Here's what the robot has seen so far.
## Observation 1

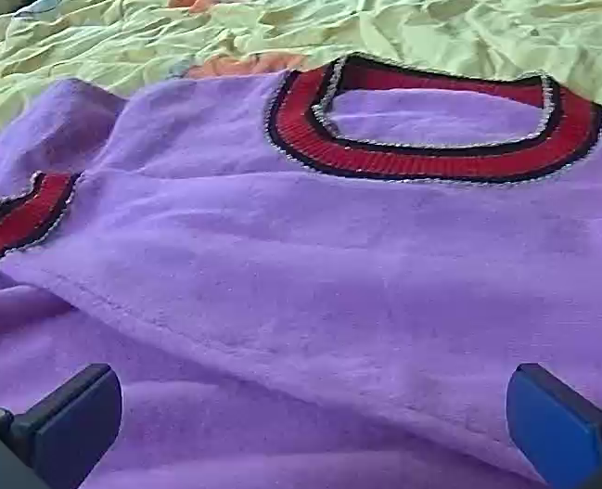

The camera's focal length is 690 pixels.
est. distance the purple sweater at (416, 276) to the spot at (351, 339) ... 3.3 cm.
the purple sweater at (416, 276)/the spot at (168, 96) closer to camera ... The purple sweater at (416, 276).
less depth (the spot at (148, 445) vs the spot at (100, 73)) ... The spot at (148, 445).
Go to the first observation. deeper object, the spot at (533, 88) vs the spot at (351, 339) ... The spot at (533, 88).
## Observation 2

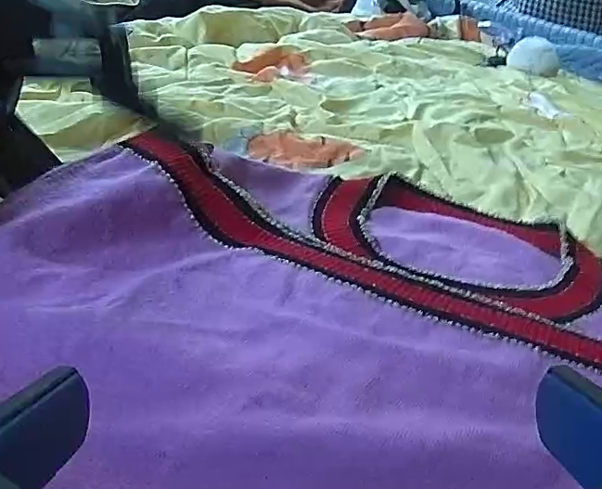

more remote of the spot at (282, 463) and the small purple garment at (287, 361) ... The small purple garment at (287, 361).
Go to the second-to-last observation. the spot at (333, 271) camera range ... 25.4 cm.
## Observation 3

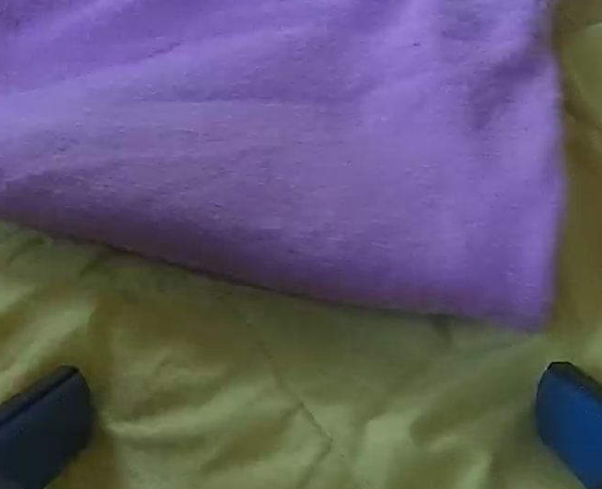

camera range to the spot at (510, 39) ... 18.6 cm.
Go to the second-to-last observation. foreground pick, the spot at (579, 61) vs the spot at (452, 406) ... The spot at (452, 406).
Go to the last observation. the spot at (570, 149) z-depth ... 20.4 cm.
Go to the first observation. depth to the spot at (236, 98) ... 39.1 cm.
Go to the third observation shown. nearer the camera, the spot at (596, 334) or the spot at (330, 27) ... The spot at (596, 334).
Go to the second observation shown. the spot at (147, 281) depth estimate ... 30.2 cm.
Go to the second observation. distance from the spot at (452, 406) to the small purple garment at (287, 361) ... 6.5 cm.
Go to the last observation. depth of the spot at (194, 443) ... 14.2 cm.
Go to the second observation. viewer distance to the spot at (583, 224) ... 42.9 cm.
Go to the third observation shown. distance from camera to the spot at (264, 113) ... 19.1 cm.
